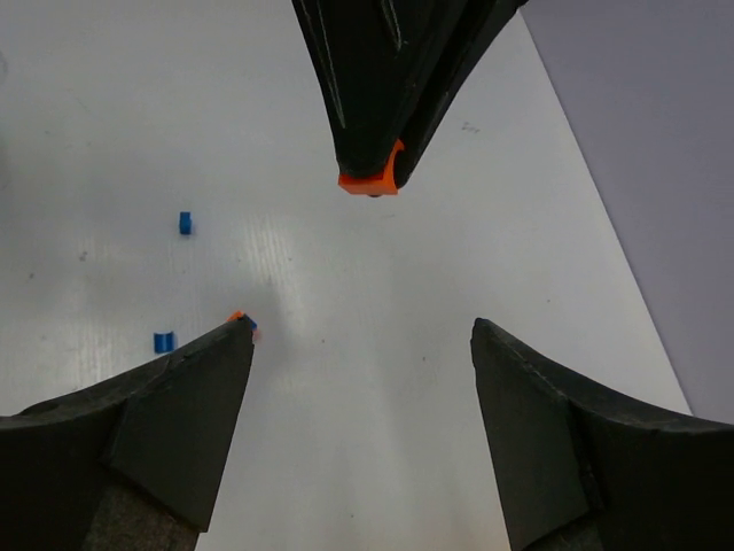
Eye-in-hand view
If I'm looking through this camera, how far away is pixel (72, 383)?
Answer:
about 13.9 in
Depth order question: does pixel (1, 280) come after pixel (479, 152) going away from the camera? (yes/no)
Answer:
no
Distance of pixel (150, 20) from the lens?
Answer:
about 19.9 in
